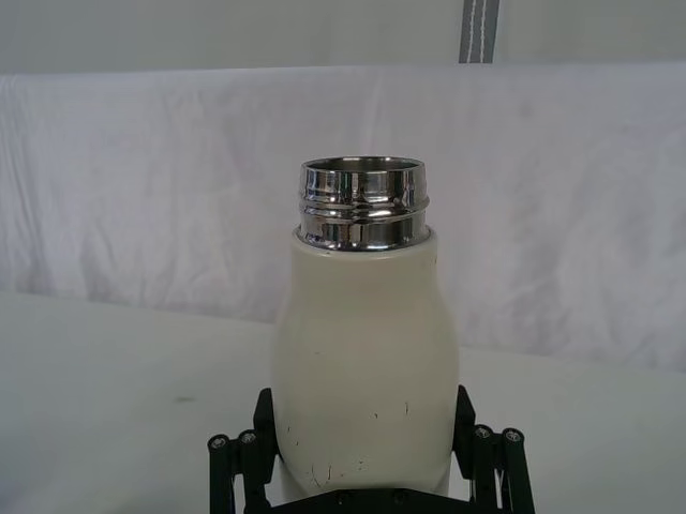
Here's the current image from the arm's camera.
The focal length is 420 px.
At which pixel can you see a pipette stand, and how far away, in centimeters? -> Not in view.
Where in the image do you see the thermos, and how far from the camera (in centimeters)? -> (364, 354), 12.8 centimetres
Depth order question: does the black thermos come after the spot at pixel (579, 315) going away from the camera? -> No black thermos in this image.
